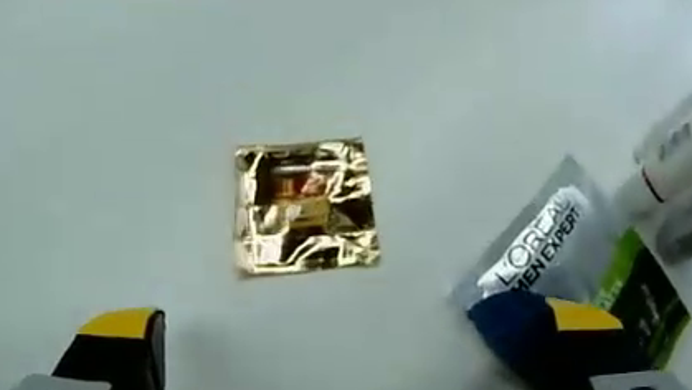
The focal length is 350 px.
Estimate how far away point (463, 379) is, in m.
0.122
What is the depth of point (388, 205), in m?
0.163
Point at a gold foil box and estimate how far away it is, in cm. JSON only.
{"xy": [306, 207], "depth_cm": 15.9}
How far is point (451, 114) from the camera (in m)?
0.193
